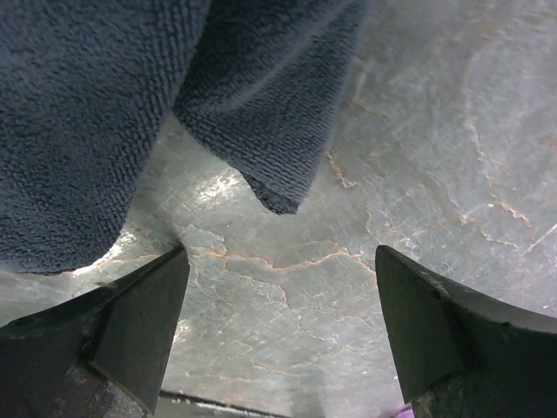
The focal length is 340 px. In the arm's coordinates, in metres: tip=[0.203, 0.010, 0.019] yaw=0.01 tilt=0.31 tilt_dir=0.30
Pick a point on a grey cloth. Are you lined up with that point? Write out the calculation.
Grey cloth: pixel (250, 71)
Where the gripper would land: (272, 235)
Offset right in the picture ~ -0.007 m
Offset up in the picture ~ 0.083 m
Picture right, in the arm's axes = (cos(yaw), sin(yaw)) = (cos(0.01), sin(0.01)) = (1.000, 0.010)
Picture up, in the arm's axes = (-sin(yaw), cos(yaw)) = (-0.010, 1.000)
Move = offset right * picture right + offset up * picture up = -0.007 * (1.000, 0.010) + 0.083 * (-0.010, 1.000) = (-0.008, 0.083) m
New position = tip + move = (0.203, 0.010) + (-0.008, 0.083) = (0.195, 0.093) m
Length of the move = sqrt((-0.008)**2 + 0.083**2) = 0.083 m
Lined up (within 0.02 m)? 0.083 >= 0.02, so no
